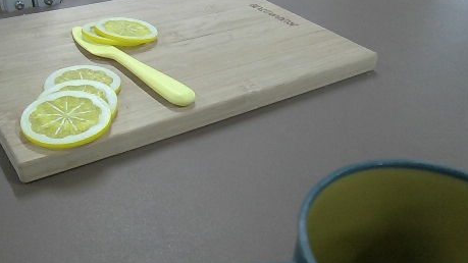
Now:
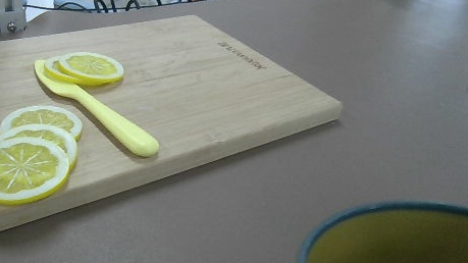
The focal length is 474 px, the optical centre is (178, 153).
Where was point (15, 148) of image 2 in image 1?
[60, 100]
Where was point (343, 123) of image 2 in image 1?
[379, 74]
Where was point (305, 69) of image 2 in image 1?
[338, 26]
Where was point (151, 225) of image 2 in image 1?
[191, 168]
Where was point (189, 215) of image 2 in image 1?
[227, 159]
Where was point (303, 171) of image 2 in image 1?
[339, 118]
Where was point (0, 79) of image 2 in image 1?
[41, 44]
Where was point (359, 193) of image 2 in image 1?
[396, 135]
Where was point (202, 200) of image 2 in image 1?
[239, 145]
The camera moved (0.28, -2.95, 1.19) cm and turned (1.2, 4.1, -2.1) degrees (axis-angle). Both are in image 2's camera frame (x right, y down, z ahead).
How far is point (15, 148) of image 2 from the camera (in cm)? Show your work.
In image 1: (60, 100)
Lens distortion: small
With the camera's turn undone = (60, 100) rotated by (-1.2, -4.1, 2.1) degrees = (25, 104)
Disparity in y = 104 − 148 = -44 px
Pixels from centre = 104 − 153 = -49 px
Depth = (focal length × move down − pixels from centre × move ahead) ÷ disparity = (474 × (-2.95) − (-49) × 1.19) ÷ (-44) = (-1398.3 − (-58.31)) ÷ (-44) = -1339.99 ÷ (-44) = 30.5 cm
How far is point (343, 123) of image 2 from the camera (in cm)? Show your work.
In image 1: (379, 74)
Lens distortion: small
With the camera's turn undone = (379, 74) rotated by (-1.2, -4.1, 2.1) degrees = (342, 93)
Disparity in y = 93 − 123 = -30 px
Pixels from centre = 93 − 153 = -60 px
Depth = (focal length × move down − pixels from centre × move ahead) ÷ disparity = (474 × (-2.95) − (-60) × 1.19) ÷ (-30) = (-1398.3 − (-71.4)) ÷ (-30) = -1326.9 ÷ (-30) = 44.2 cm
